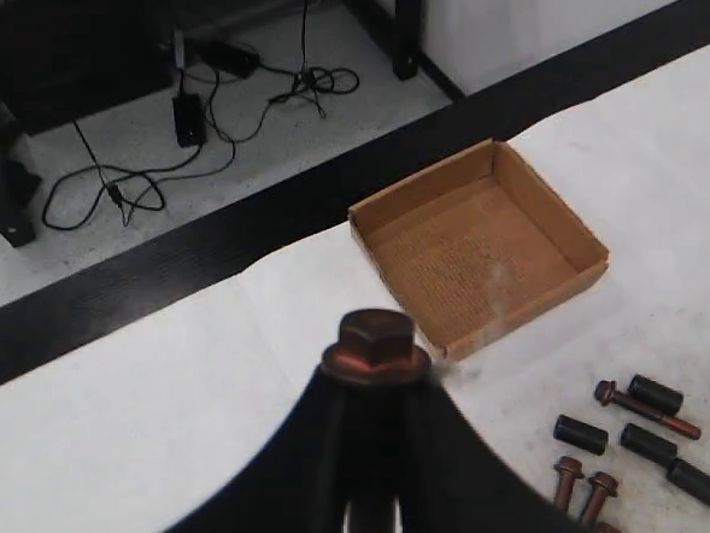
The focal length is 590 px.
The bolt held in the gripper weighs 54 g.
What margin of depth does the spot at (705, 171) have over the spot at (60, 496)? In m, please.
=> 0.102
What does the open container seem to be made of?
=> Brown cardboard
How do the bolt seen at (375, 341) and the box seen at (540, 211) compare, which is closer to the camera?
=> bolt
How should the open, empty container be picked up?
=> Gently by a side wall, without crushing it
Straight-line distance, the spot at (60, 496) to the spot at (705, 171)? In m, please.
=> 0.601
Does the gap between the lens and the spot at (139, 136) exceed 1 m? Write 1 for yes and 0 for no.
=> 1
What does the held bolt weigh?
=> 54 g
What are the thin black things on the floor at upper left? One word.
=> Cables
